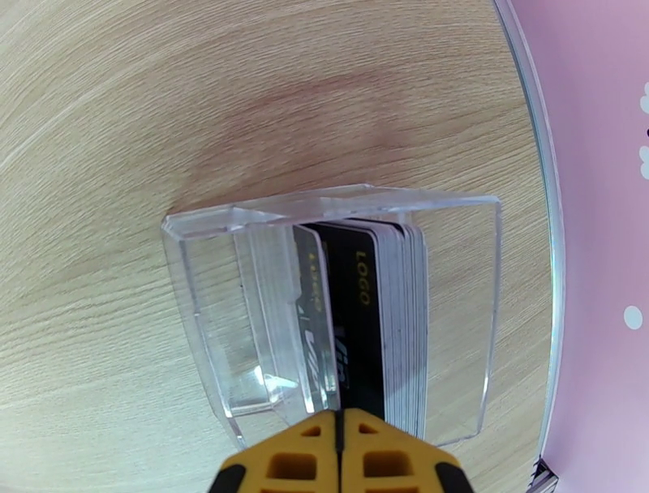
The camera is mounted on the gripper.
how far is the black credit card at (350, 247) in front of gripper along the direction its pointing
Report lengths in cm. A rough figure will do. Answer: About 2 cm along the axis.
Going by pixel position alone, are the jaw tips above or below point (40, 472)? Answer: The jaw tips appear above point (40, 472) in the picture.
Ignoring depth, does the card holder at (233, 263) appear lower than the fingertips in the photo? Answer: No.
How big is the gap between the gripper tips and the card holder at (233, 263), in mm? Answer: I'd put it at 84 mm.
